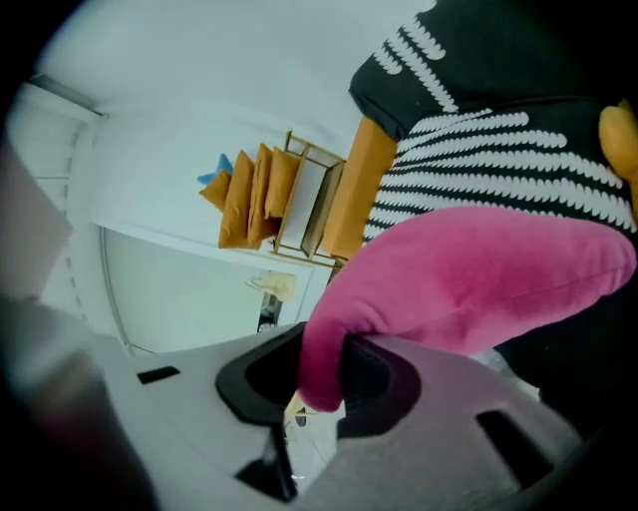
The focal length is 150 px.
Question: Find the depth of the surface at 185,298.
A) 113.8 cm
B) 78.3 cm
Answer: A)

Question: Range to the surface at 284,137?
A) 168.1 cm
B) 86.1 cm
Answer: B)

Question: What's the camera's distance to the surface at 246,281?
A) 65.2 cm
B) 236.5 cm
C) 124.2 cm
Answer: C)

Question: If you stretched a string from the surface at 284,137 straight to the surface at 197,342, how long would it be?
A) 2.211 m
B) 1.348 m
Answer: A)

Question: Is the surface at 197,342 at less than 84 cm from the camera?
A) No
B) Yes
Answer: A)

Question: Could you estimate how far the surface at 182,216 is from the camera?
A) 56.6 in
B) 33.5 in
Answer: B)

